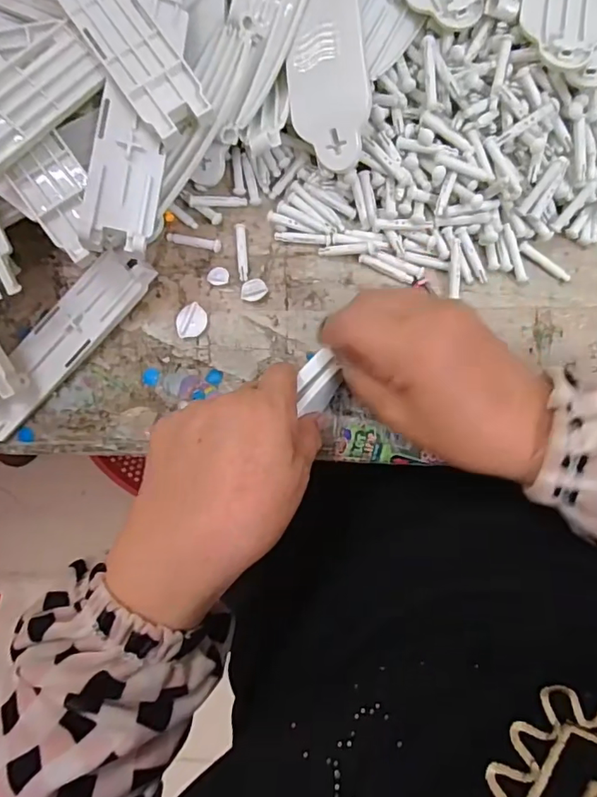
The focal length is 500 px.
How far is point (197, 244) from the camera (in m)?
0.346
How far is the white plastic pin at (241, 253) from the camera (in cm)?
34.7
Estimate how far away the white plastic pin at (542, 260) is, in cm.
33.0
